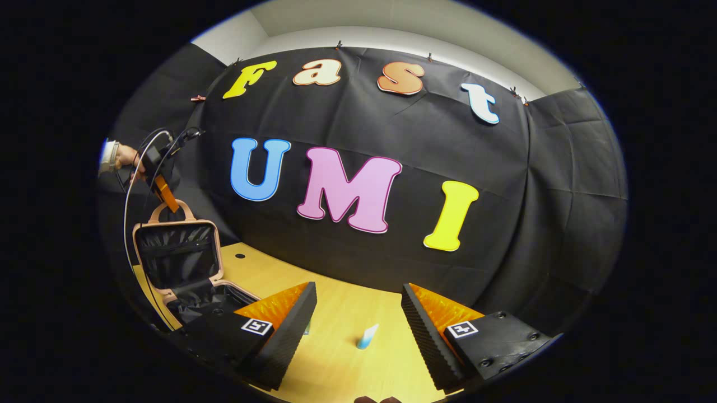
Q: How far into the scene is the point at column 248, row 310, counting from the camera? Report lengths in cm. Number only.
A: 7.9
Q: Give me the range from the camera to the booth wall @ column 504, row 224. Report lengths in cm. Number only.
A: 55.0
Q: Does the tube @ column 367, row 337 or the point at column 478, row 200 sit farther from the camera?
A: point at column 478, row 200
